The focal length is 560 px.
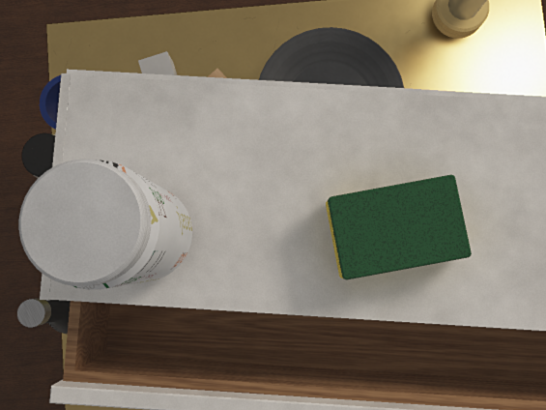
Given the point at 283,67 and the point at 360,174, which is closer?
the point at 360,174

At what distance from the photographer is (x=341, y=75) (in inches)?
36.55

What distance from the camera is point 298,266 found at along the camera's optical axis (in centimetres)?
39.3

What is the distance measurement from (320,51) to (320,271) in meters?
0.615

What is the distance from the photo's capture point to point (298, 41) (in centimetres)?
91.8

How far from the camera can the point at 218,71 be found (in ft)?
2.941

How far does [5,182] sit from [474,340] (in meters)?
1.535

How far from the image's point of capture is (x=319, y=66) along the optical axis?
931 millimetres

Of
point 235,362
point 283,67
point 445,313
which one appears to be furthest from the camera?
point 283,67

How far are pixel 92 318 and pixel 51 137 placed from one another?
421 millimetres

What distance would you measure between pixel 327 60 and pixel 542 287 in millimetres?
627

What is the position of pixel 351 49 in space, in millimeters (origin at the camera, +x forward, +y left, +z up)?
(923, -129, 256)

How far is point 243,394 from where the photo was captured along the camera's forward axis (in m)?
0.407

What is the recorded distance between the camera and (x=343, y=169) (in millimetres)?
399

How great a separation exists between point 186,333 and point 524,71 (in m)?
0.740

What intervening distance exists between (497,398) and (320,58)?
65.5cm

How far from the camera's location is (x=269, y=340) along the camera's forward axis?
0.485 m

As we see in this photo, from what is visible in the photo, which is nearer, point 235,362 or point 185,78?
point 185,78

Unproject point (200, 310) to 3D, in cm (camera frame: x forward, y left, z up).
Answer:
(48.9, 6.3, -9.3)

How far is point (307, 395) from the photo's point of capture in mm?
409

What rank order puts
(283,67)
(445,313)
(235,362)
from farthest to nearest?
(283,67) → (235,362) → (445,313)

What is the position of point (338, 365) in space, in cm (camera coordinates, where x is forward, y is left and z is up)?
(48.2, -5.7, -13.8)

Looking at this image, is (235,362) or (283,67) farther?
(283,67)
